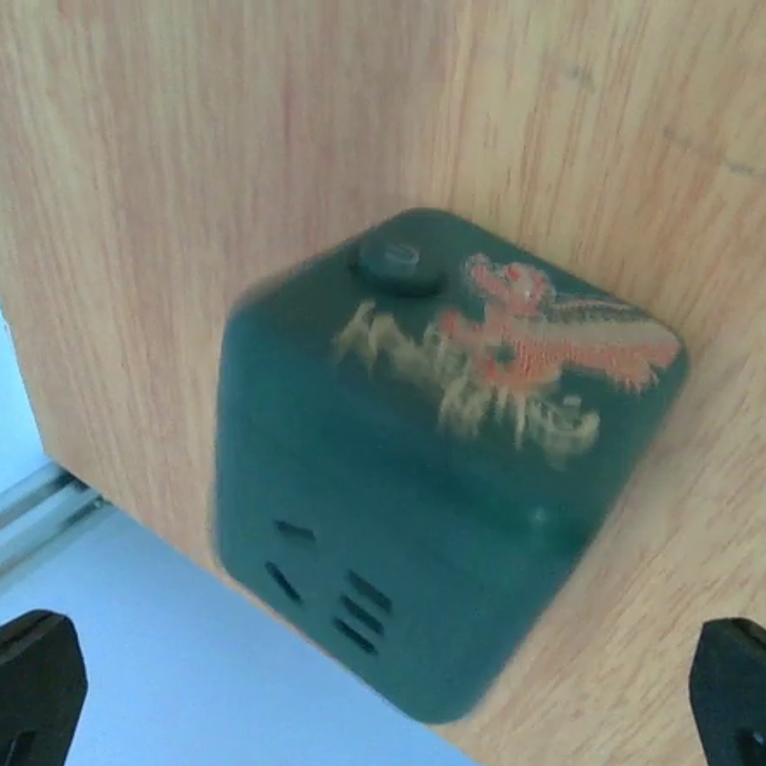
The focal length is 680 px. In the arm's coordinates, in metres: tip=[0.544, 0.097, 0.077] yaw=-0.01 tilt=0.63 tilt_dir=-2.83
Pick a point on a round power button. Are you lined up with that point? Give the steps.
Round power button: pixel (410, 275)
Going straight down, the gripper lands at: (392, 644)
Gap right in the picture ≈ -0.017 m (as if seen from straight overhead; perspective puts the point's pixel right of the landing spot)
Gap up in the picture ≈ 0.042 m
Picture right, in the arm's axes = (cos(yaw), sin(yaw)) = (cos(-0.01), sin(-0.01)) = (1.000, -0.010)
Picture up, in the arm's axes = (-sin(yaw), cos(yaw)) = (0.010, 1.000)
Move = gap right * picture right + gap up * picture up = -0.017 * (1.000, -0.010) + 0.042 * (0.010, 1.000) = (-0.017, 0.042) m
Target = tip + move = (0.544, 0.097) + (-0.017, 0.042) = (0.527, 0.139) m
Distance to move = sqrt((-0.017)^2 + 0.042^2) = 0.045 m
Lined up (within 0.02 m)? 0.045 >= 0.02, so no
